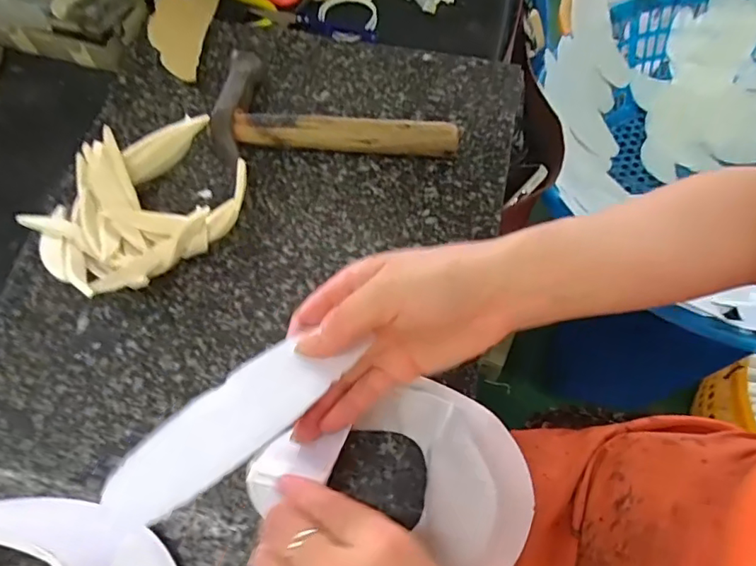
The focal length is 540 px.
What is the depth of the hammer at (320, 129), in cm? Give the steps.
Edges: (227, 70), (457, 151)
Physical size across the line of sight ≈ 19.9 cm
Size in the image = √((457 - 227)² + (151 - 70)²) = 244 px
Depth = focal length × physical size / size in the image = 540 × 19.9 / 244 = 44.0 cm
